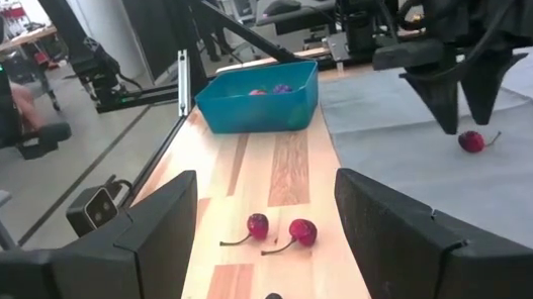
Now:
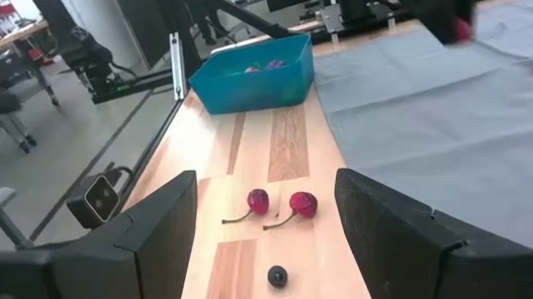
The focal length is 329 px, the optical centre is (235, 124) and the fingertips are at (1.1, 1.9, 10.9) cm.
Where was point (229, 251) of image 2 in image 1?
[226, 274]
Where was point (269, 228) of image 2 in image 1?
[267, 254]
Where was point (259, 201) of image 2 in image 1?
[259, 226]
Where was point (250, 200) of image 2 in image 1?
[249, 224]
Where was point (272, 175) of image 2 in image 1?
[272, 199]
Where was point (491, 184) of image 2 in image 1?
[491, 219]
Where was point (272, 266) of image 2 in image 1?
[269, 293]
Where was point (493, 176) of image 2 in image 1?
[493, 211]
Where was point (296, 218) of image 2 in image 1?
[295, 246]
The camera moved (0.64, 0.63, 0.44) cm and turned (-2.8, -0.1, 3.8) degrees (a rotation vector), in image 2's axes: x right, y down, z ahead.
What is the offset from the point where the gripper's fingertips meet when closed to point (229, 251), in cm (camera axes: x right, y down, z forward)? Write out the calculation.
Match in image 1: (226, 274)
Lens distortion: small
Corrected for the turn = (226, 274) rotated by (2.8, 0.1, -3.8) degrees = (236, 255)
Shift in x = 236 − 229 = 7 px, too small to triangulate
Estimated depth ≈ 29.6 cm
Right of the camera = (x − centre x) × depth / focal length = (229 − 235) × 29.6 / 329 = -0.5 cm
Down from the camera = (y − centre y) × depth / focal length = (251 − 124) × 29.6 / 329 = 11.4 cm
From the fingertips = (right, down, depth) − fingertips = (-0.5, 11.4, 29.6) − (1.1, 1.9, 10.9) = (-1.6, 9.5, 18.7) cm
Between the fingers? no
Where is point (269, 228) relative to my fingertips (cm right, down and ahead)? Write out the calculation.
Match in image 1: (267, 254)
Lens distortion: small
Corrected for the turn = (267, 254) rotated by (2.8, 0.1, -3.8) degrees = (275, 233)
Shift in x = 275 − 269 = 6 px, too small to triangulate
Estimated depth ≈ 30.3 cm
Right of the camera = (x − centre x) × depth / focal length = (269 − 235) × 30.3 / 329 = 3.1 cm
Down from the camera = (y − centre y) × depth / focal length = (228 − 124) × 30.3 / 329 = 9.6 cm
From the fingertips = (right, down, depth) − fingertips = (3.1, 9.6, 30.3) − (1.1, 1.9, 10.9) = (2.0, 7.7, 19.4) cm
Between the fingers? no
